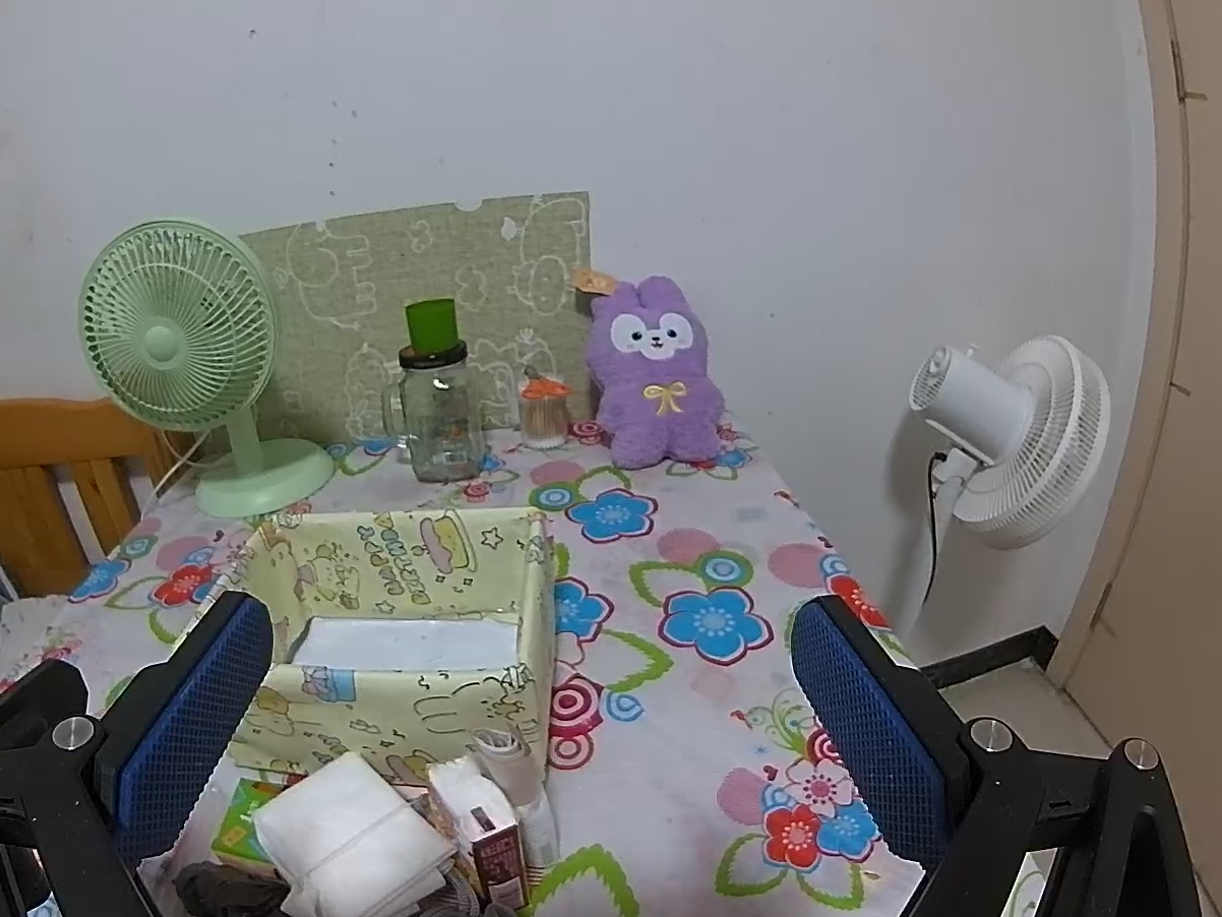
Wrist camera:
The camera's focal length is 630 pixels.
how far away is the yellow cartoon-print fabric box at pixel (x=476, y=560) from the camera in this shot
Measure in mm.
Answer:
About 407 mm.
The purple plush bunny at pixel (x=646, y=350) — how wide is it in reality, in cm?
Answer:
About 12 cm.
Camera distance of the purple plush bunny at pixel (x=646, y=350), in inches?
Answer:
About 26 in.
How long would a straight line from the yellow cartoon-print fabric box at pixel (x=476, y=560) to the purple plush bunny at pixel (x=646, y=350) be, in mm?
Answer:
About 338 mm.
